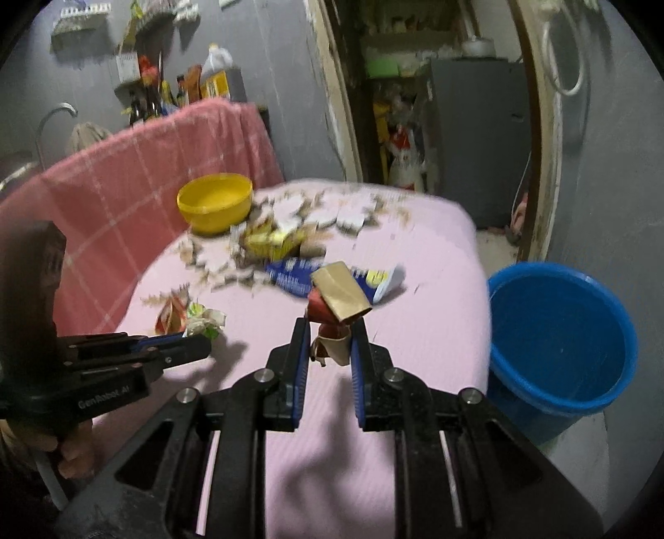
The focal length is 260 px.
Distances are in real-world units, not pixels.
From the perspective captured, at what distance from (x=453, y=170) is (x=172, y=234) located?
1098mm

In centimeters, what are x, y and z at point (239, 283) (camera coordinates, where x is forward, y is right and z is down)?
(28.3, -10.2, 2.3)

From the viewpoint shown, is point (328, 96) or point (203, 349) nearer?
point (203, 349)

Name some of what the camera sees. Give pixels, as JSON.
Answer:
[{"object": "yellow bowl", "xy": [215, 202]}]

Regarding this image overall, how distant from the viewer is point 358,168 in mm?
799

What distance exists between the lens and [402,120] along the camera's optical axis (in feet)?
4.598

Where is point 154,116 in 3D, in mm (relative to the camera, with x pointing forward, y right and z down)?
(584, -566, -482)

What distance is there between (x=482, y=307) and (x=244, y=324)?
23.0cm

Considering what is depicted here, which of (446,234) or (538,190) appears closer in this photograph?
(446,234)

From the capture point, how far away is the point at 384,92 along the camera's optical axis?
4.865ft

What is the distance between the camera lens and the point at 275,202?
45.2cm

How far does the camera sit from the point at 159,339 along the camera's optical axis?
0.147 m

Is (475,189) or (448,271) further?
(475,189)

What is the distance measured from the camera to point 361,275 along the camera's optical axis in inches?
9.87

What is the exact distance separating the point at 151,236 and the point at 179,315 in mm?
235

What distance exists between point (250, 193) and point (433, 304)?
1.092ft

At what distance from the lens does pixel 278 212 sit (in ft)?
1.381

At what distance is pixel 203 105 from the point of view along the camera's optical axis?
465mm
